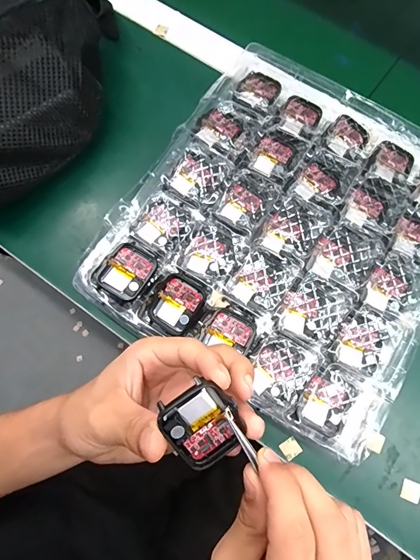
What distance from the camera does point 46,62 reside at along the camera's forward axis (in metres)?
0.324

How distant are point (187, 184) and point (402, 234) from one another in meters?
0.194

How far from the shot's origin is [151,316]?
28.3 cm

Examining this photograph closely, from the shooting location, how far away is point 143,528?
0.387m

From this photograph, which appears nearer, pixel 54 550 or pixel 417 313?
pixel 417 313

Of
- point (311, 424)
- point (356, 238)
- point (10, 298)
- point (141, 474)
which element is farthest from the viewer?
point (10, 298)

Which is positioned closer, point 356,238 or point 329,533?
point 329,533

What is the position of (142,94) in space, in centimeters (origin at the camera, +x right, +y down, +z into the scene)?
(-7.7, -21.6, 41.3)

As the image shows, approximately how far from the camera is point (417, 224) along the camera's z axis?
28.5 cm

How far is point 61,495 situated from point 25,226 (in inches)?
11.27

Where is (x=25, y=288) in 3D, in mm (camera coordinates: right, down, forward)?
(-557, 28, 1090)

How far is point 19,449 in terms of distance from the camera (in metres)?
0.265

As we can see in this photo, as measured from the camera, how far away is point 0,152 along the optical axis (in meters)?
0.320

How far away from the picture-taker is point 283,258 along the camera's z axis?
28.2cm

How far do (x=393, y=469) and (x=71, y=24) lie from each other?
50.7 cm

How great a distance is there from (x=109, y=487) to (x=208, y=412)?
288mm

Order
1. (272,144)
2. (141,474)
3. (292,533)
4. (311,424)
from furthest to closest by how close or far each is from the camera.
1. (141,474)
2. (272,144)
3. (311,424)
4. (292,533)

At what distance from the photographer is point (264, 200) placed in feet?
0.981

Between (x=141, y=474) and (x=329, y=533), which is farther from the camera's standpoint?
(x=141, y=474)

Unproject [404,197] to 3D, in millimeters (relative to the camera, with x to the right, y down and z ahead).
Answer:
(170, -72, 288)

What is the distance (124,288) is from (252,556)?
0.648 ft

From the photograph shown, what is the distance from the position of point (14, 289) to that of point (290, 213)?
41.46 inches

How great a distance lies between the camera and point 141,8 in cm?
41.9
